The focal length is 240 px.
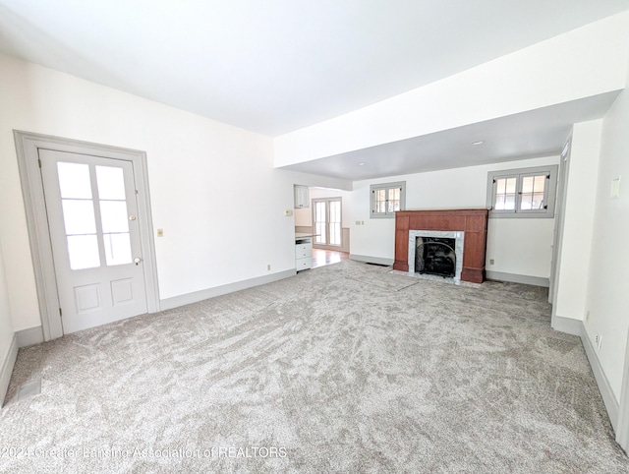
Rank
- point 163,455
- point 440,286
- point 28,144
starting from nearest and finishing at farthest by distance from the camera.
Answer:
point 163,455, point 28,144, point 440,286

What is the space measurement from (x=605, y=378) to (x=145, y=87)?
203 inches

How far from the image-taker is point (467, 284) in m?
4.62

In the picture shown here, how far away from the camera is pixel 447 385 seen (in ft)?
6.37

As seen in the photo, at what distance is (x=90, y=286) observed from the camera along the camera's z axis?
2.95 meters

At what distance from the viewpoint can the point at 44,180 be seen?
2.62m

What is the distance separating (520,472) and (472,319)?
2.08 m

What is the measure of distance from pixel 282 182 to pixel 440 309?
3676 millimetres

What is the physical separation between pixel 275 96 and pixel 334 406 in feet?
10.9

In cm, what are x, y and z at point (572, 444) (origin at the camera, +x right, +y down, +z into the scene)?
(153, 123, 143)

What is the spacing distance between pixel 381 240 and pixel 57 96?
20.9 ft

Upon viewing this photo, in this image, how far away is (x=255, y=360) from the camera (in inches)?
90.2

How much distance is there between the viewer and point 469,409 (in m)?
1.69

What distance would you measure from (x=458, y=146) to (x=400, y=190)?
2.69 m

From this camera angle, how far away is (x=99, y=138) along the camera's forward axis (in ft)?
9.46

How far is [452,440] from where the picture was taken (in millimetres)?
1465

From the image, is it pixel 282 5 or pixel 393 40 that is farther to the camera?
pixel 393 40

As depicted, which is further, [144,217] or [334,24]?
[144,217]

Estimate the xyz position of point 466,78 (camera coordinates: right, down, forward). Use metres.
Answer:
(1.60, -1.68, 2.54)

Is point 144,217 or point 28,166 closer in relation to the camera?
point 28,166

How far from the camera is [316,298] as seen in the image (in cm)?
393

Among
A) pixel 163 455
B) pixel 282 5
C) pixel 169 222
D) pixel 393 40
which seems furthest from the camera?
pixel 169 222

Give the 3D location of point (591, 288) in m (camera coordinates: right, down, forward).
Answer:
(2.76, 0.52, 2.41)
